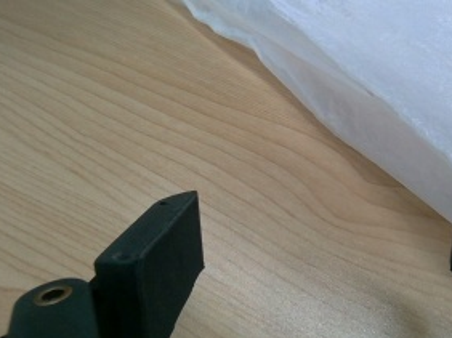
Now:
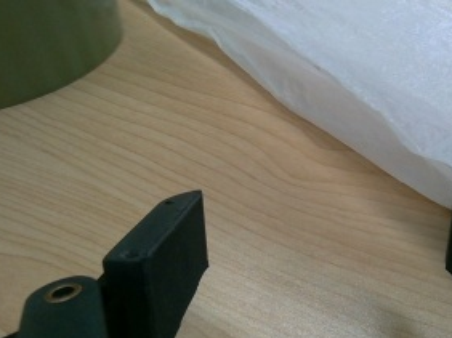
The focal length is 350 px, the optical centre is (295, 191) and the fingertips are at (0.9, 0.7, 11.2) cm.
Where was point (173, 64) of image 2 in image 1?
[209, 76]
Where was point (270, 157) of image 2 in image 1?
[311, 192]
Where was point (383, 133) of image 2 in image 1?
[444, 174]
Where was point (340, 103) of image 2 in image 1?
[392, 130]
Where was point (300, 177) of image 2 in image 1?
[345, 217]
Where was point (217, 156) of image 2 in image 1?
[252, 186]
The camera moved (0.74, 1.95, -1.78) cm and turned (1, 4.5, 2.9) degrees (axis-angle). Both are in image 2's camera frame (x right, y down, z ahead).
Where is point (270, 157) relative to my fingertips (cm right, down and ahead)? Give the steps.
Same point in image 1: (311, 192)
Lens distortion: small
Corrected for the turn = (311, 192) rotated by (-1, -4.5, -2.9) degrees = (284, 198)
Disparity in y = 198 − 157 = 41 px
Pixels from centre = 198 − 191 = 7 px
Depth = (focal length × move down − pixels from centre × move ahead) / disparity = (350 × 1.95 − 7 × (-1.78)) / 41 = (682.5 − (-12.46)) / 41 = 694.96 / 41 = 17.0 cm
Right of the camera = (x − centre x) × depth / focal length = (270 − 295) × 17.0 / 350 = -1.2 cm
Down from the camera = (y − centre y) × depth / focal length = (157 − 191) × 17.0 / 350 = -1.7 cm
From the fingertips = (right, down, depth) − fingertips = (-1.2, -1.7, 17.0) − (0.9, 0.7, 11.2) = (-2.1, -2.4, 5.8) cm
Between the fingers? no
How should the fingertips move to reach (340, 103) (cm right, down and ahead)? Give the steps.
Same point in image 1: (392, 130)
Lens distortion: small
Corrected for the turn = (392, 130) rotated by (-1, -4.5, -2.9) degrees = (360, 133)
Disparity in y = 133 − 103 = 30 px
Pixels from centre = 133 − 191 = -58 px
Depth = (focal length × move down − pixels from centre × move ahead) / disparity = (350 × 1.95 − (-58) × (-1.78)) / 30 = (682.5 − 103.24) / 30 = 579.26 / 30 = 19.3 cm
Right of the camera = (x − centre x) × depth / focal length = (340 − 295) × 19.3 / 350 = 2.5 cm
Down from the camera = (y − centre y) × depth / focal length = (103 − 191) × 19.3 / 350 = -4.9 cm
From the fingertips = (right, down, depth) − fingertips = (2.5, -4.9, 19.3) − (0.9, 0.7, 11.2) = (1.6, -5.6, 8.1) cm
Between the fingers? no
